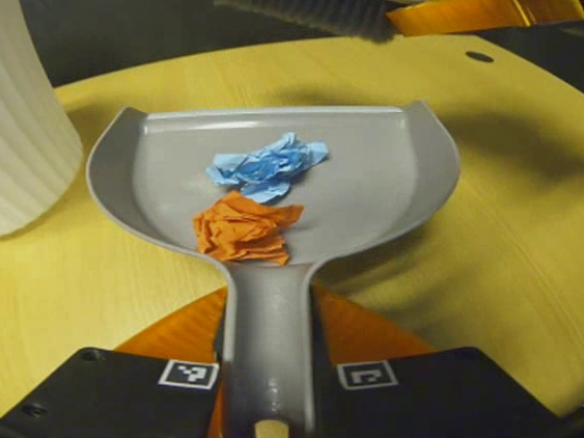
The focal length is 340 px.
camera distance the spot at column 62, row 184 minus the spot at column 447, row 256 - 4.4 cm.
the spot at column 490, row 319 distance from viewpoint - 16.2 cm.
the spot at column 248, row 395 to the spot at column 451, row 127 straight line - 31.4 cm.
